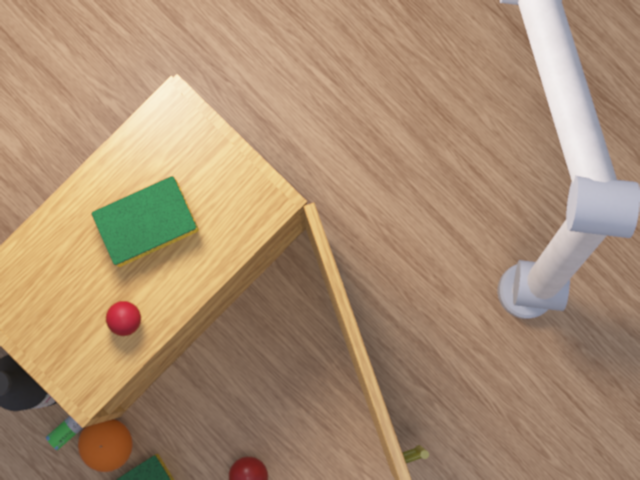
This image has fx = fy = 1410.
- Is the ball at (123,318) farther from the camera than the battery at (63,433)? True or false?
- False.
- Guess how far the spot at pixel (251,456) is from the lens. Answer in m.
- Around 2.00 metres.
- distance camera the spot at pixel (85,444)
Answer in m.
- Around 1.96 metres.
